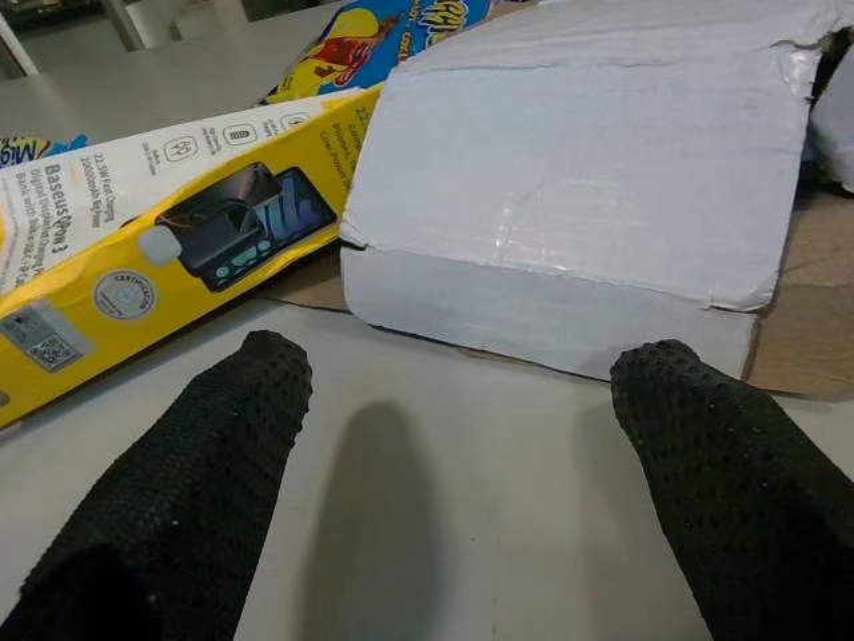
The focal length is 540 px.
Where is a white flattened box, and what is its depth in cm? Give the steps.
Position in the image: (573, 175)
Endpoints: (376, 106), (793, 206)
Size in pixels = √((793 − 376)² + (206 − 106)²) = 429 px
True size ≈ 9.8 cm
Depth = focal length × true size ÷ size in pixels = 540 × 9.8 ÷ 429 = 12.3 cm
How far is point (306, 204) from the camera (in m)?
0.156
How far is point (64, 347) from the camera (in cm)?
14.5
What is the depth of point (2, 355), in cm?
13.8
